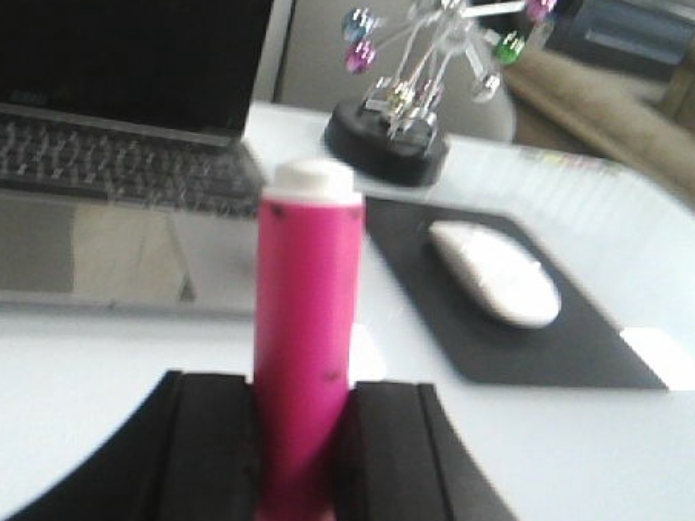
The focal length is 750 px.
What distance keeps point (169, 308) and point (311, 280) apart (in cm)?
28.9

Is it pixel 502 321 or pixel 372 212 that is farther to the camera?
pixel 372 212

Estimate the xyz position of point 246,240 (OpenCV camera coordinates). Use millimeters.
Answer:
(-61, -12, 452)

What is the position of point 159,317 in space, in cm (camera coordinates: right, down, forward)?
(-9.6, 2.9, 37.8)

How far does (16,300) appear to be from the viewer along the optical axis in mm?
341

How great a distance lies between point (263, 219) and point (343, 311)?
0.055 ft

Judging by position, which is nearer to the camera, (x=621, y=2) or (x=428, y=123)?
(x=428, y=123)

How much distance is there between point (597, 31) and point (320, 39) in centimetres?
113.9

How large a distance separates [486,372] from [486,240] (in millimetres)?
125

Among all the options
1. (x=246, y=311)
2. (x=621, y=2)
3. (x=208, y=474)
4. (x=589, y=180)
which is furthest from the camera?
(x=621, y=2)

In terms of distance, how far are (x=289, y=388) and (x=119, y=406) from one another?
24.0cm

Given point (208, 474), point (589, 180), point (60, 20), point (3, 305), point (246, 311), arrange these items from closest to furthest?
point (208, 474) → point (3, 305) → point (246, 311) → point (60, 20) → point (589, 180)

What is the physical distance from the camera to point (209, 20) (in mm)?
518

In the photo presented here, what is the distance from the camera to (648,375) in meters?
0.509

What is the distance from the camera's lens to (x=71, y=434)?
0.301 meters

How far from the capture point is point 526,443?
0.405 meters

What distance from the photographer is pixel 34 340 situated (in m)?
0.335

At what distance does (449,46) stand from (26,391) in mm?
407

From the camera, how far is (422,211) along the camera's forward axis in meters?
0.596

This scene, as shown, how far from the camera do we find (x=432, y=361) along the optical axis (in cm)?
43.5

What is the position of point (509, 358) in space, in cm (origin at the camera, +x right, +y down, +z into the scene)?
(9.7, 5.9, 46.2)

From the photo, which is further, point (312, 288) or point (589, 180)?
point (589, 180)

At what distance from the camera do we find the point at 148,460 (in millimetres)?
89
